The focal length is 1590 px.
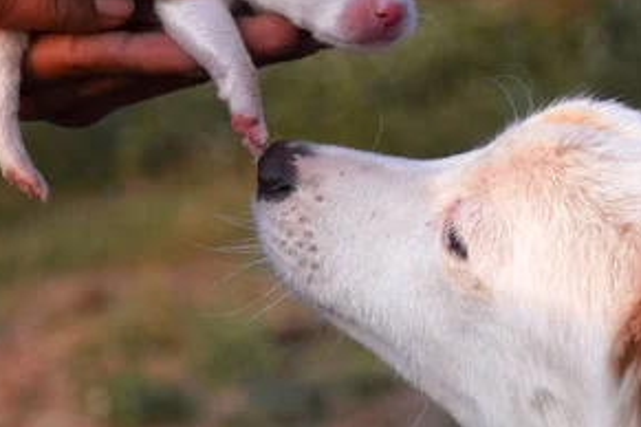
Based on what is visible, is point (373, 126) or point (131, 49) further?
point (373, 126)

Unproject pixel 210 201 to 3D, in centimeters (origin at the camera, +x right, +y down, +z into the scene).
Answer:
(-49, -5, 716)

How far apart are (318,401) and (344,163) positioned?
2.50 m

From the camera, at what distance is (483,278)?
8.86ft

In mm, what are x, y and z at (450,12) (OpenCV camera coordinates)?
(703, -1092, 8571)

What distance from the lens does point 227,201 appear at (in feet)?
23.3

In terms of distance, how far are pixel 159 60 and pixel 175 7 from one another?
0.36ft

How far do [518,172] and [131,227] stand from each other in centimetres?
447

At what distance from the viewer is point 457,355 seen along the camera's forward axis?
8.97 ft

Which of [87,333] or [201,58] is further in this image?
[87,333]

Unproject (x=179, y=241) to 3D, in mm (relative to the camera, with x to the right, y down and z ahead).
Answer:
(-594, 116, 6785)

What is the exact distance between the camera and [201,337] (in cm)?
584

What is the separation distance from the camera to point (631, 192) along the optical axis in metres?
2.54

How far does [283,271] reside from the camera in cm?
292

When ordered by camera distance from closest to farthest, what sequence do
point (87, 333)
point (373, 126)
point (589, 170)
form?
point (589, 170) → point (87, 333) → point (373, 126)

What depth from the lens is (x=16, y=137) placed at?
112 inches

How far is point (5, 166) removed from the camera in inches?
111

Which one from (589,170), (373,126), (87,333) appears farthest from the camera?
(373,126)

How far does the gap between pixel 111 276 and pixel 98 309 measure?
12.5 inches

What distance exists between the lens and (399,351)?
2.82 metres

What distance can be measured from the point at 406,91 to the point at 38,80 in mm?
5031

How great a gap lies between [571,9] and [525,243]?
6062 mm

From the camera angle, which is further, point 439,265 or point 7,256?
point 7,256
